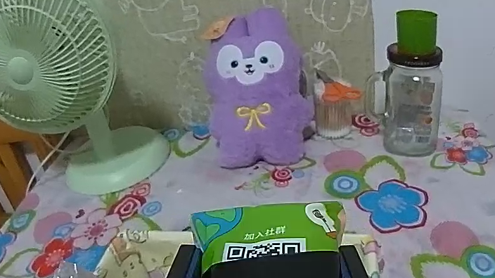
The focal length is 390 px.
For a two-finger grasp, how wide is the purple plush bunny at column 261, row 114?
11.9 centimeters.
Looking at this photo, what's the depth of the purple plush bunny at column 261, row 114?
49.3 centimeters.
